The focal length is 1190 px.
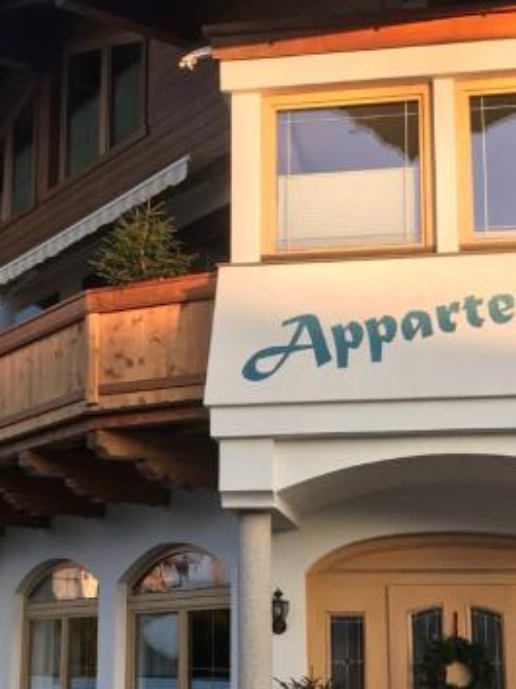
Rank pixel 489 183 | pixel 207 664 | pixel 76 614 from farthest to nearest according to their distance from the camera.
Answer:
pixel 76 614
pixel 207 664
pixel 489 183

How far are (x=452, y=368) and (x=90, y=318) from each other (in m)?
3.01

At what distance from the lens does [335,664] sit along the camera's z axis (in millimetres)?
10460

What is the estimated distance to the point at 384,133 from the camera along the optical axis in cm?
958

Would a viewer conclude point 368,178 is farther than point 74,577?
No

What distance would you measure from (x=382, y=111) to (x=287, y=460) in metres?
2.88

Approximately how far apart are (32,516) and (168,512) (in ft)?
7.59

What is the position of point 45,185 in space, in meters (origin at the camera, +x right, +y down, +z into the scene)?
(-2.77, -2.06, 15.68)

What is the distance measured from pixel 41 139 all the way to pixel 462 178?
26.4 ft

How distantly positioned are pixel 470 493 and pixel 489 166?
2.77 m

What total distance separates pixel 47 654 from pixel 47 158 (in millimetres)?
6345

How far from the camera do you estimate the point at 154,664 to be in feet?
39.8

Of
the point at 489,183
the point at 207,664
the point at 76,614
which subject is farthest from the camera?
the point at 76,614

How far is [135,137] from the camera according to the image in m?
13.6

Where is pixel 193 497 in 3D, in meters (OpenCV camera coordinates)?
(-0.63, 1.50, 11.62)

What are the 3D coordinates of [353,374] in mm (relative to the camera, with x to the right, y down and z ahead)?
(708, 227, 8888)

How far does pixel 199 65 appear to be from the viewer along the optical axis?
41.9ft

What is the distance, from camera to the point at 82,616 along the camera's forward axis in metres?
13.4

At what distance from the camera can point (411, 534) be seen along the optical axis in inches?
411

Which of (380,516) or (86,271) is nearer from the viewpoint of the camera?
(380,516)

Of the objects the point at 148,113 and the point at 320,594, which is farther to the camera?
the point at 148,113

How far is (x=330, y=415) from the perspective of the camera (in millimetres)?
8916

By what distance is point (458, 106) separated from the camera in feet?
30.8
